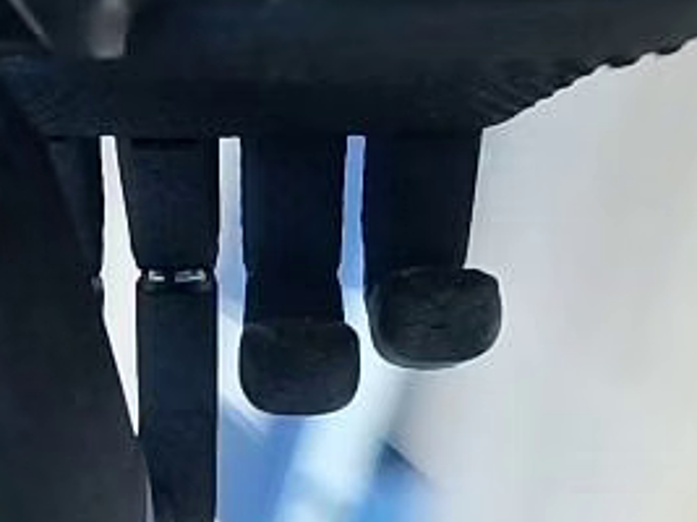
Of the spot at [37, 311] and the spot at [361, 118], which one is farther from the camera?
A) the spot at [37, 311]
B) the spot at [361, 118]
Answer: B
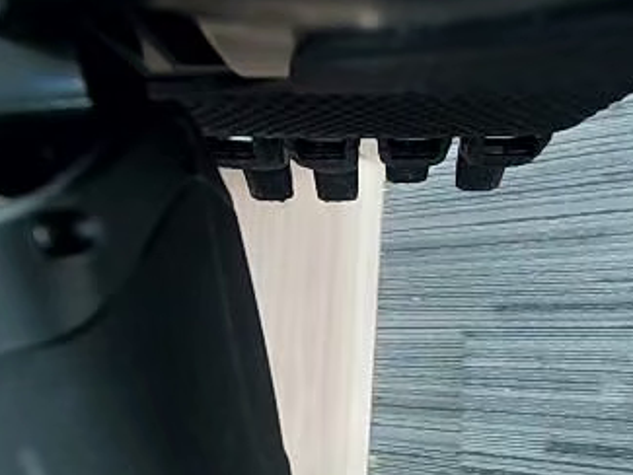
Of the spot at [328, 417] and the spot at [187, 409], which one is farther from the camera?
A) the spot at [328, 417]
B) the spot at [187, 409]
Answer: A
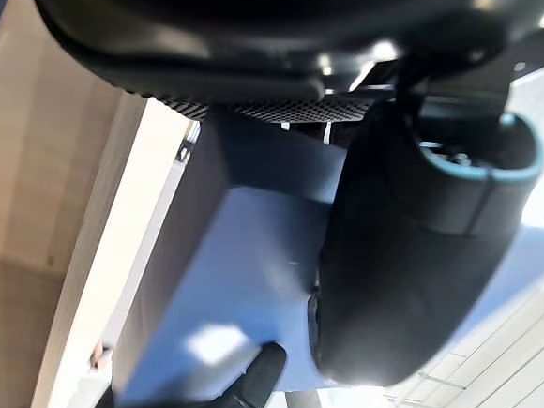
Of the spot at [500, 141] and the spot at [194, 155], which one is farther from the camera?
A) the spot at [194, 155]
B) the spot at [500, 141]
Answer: A
